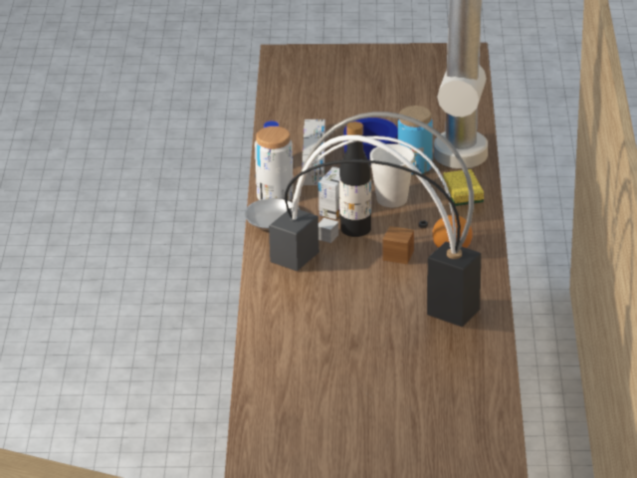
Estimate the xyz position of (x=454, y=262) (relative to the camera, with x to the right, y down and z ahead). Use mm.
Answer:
(243, 42, 4064)

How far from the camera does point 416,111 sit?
4523 mm

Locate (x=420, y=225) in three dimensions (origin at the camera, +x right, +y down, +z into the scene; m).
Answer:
(0.198, -0.026, 4.394)

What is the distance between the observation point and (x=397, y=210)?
175.25 inches

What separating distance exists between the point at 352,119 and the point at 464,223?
319mm

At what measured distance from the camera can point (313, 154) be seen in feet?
13.729

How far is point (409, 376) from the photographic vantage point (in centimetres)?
399.5

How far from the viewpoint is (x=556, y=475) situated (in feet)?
15.793

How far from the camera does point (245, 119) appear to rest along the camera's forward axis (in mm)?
6099

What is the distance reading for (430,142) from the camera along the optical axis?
4.533 meters

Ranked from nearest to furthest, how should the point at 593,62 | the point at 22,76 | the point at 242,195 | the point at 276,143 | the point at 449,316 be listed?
the point at 449,316 → the point at 276,143 → the point at 593,62 → the point at 242,195 → the point at 22,76

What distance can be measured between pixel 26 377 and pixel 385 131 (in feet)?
3.551

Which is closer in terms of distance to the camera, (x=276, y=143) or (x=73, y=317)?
(x=276, y=143)

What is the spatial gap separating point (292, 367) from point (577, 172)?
1.353 metres

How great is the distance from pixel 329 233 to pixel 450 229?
36.2 cm

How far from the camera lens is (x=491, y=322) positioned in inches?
162.56

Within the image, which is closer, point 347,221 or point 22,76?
point 347,221
